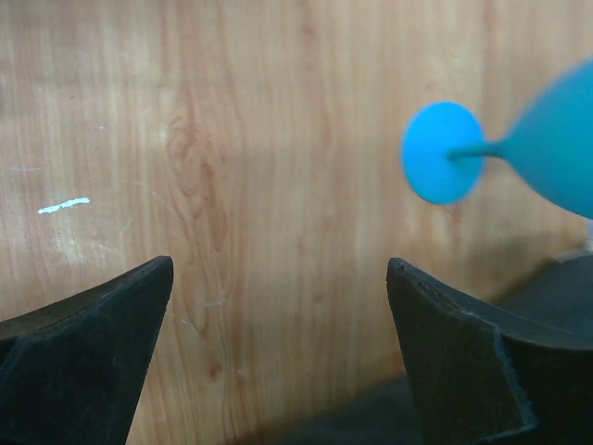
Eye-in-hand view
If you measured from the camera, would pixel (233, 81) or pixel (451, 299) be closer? Pixel (451, 299).
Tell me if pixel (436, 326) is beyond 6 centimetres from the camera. Yes.
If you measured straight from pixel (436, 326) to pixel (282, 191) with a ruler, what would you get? Around 15.1 centimetres.
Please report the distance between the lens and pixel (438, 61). Around 25.9 centimetres.
